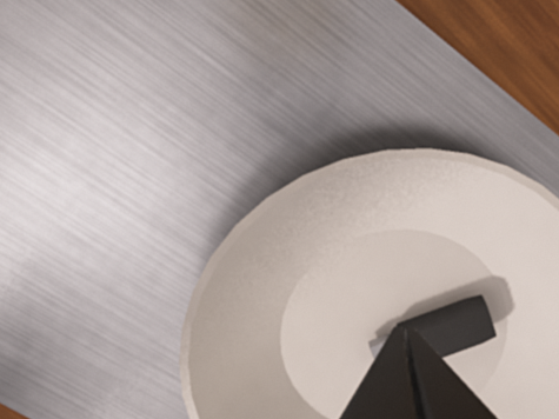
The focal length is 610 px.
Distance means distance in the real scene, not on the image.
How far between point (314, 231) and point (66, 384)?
0.114m

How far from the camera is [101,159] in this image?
0.213m

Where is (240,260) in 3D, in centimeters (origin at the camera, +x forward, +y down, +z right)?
(20.5, 1.7, -1.3)

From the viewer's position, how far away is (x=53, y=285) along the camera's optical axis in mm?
229

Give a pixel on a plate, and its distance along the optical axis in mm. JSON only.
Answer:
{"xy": [384, 271], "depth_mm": 222}

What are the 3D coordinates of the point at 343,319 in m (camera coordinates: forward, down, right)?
(0.228, 0.041, 0.024)

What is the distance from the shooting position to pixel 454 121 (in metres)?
0.208

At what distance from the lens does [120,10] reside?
0.198m

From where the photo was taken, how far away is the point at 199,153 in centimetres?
21.2

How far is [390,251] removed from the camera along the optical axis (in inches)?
8.62

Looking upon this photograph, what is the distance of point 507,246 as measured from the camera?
21.2 cm

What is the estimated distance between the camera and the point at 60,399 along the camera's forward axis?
24.4 cm

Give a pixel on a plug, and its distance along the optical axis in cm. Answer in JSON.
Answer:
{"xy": [450, 327], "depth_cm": 21.9}
